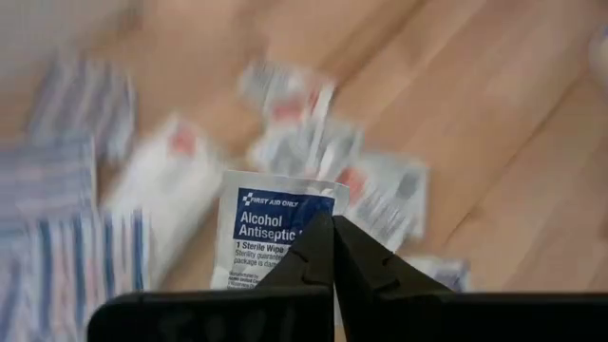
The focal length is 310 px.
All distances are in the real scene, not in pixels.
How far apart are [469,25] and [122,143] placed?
26.7cm

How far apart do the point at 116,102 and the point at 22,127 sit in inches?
2.19

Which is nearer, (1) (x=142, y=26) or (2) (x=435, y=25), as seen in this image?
(1) (x=142, y=26)

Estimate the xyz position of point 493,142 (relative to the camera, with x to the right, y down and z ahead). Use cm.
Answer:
(13.4, -2.3, 21.9)

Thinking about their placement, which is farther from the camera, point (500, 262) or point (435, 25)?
point (435, 25)

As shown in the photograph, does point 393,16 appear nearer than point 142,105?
No

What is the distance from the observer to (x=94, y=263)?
0.170 meters

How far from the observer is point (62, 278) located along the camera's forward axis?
0.548ft

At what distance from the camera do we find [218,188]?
0.605 feet

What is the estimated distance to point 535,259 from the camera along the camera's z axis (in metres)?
0.203

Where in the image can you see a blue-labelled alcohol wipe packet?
[271,228]

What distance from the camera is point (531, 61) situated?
239 mm

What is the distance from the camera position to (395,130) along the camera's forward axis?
8.35 inches

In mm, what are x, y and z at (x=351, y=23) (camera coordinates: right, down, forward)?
(34, -113, 228)

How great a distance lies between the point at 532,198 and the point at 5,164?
1.105 ft

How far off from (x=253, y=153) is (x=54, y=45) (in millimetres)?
144

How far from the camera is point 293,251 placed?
7.7 centimetres

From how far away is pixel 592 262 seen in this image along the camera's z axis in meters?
0.207
